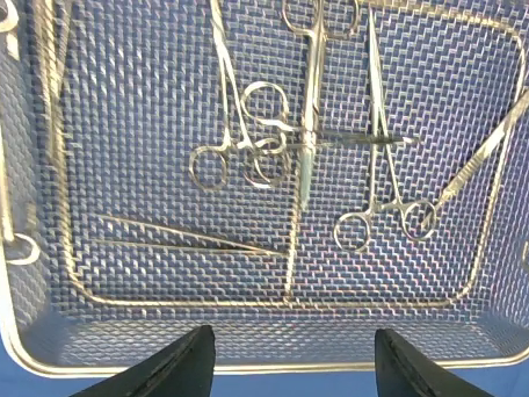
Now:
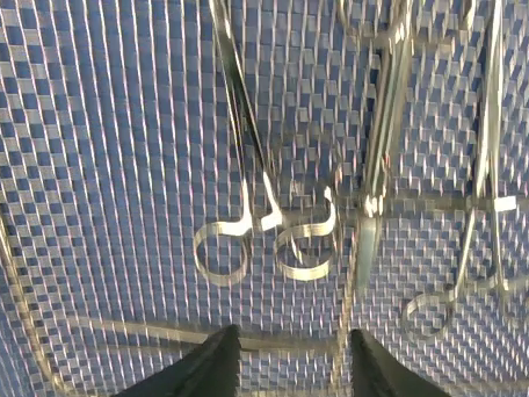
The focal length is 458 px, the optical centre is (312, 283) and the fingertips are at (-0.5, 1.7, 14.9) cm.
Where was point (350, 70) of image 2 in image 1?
[290, 50]
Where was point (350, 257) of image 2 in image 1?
[295, 176]
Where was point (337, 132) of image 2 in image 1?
[283, 87]
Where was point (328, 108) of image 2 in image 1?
[278, 72]
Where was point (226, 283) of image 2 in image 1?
[211, 192]
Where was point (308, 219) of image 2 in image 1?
[266, 146]
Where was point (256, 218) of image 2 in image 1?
[233, 144]
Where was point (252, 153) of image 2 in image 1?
[232, 99]
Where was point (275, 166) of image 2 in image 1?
[245, 107]
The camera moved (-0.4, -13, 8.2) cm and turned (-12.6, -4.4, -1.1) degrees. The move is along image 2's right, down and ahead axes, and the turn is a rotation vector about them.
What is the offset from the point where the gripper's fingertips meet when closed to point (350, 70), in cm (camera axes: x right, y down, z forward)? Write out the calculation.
Match in image 1: (290, 50)
Lens distortion: small
Corrected for the turn = (290, 50) rotated by (12.6, 4.4, 1.1) degrees = (331, -95)
Shift in y = -95 - 70 = -165 px
Pixels from centre = -95 - 283 = -378 px
Depth = (focal length · move down - pixels from centre · move ahead) / shift = (458 · (-13) - (-378) · 8.2) / (-165) = (-5954 - (-3099.6)) / (-165) = -2854.4 / (-165) = 17.3 cm
Right of the camera = (x - centre x) · depth / focal length = (350 - 312) · 17.3 / 458 = 1.4 cm
Down from the camera = (y - centre y) · depth / focal length = (70 - 283) · 17.3 / 458 = -8.0 cm
Offset = (right, down, depth) - fingertips = (1.4, -8.0, 17.3) - (-0.5, 1.7, 14.9) = (1.9, -9.7, 2.4) cm
Between the fingers? no
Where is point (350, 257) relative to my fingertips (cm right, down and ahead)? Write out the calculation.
Match in image 1: (295, 176)
Lens distortion: small
Corrected for the turn = (295, 176) rotated by (12.6, 4.4, 1.1) degrees = (334, 62)
Shift in y = 62 - 257 = -195 px
Pixels from centre = 62 - 283 = -221 px
Depth = (focal length · move down - pixels from centre · move ahead) / shift = (458 · (-13) - (-221) · 8.2) / (-195) = (-5954 - (-1812.2)) / (-195) = -4141.8 / (-195) = 21.2 cm
Right of the camera = (x - centre x) · depth / focal length = (350 - 312) · 21.2 / 458 = 1.8 cm
Down from the camera = (y - centre y) · depth / focal length = (257 - 283) · 21.2 / 458 = -1.2 cm
Offset = (right, down, depth) - fingertips = (1.8, -1.2, 21.2) - (-0.5, 1.7, 14.9) = (2.3, -2.9, 6.3) cm
Between the fingers? no
